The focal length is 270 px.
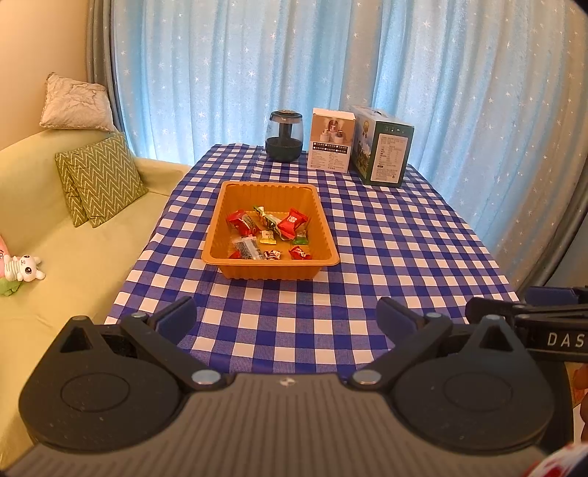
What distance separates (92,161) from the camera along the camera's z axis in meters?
1.024

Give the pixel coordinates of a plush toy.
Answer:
[22,266]

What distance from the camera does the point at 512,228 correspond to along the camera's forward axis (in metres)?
1.070

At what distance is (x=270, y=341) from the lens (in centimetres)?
36.9

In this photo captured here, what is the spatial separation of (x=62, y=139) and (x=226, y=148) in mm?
870

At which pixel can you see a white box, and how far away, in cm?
(331, 141), 81.6 cm

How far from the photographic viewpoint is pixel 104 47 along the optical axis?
101.1cm

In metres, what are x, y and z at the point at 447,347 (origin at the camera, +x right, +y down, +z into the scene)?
(0.056, 0.040, 0.077)

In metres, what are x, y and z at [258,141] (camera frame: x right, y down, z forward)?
(-0.130, -0.420, 1.210)

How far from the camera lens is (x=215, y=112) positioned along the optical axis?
1.179m

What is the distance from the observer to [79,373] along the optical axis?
49 mm

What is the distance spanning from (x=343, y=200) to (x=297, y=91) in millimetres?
595

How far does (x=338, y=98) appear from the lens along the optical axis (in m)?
1.025

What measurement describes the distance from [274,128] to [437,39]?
0.715 meters

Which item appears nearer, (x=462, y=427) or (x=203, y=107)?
(x=462, y=427)

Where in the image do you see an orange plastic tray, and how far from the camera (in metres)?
(213, 253), 0.432 metres

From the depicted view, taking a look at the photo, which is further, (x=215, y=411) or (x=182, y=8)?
(x=182, y=8)

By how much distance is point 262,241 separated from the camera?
21.17 inches

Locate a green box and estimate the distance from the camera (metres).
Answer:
(384, 149), 0.737 metres

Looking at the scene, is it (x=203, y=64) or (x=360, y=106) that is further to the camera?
(x=203, y=64)

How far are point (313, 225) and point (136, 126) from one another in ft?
4.405

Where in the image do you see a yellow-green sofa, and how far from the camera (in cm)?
[55, 235], 96.4 cm

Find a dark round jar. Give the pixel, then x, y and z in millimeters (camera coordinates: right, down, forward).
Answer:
[284, 137], at (-9, -320, 882)
